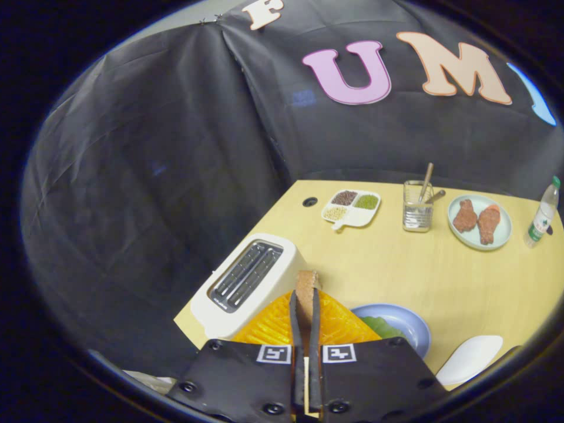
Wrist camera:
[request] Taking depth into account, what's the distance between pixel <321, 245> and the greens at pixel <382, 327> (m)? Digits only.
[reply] 0.288
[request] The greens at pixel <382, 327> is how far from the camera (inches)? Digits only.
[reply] 9.4
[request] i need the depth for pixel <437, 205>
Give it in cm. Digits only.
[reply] 41.8
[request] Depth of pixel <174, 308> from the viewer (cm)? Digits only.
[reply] 61.3
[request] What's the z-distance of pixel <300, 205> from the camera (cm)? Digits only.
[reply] 68.1
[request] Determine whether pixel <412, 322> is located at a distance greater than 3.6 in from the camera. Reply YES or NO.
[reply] YES
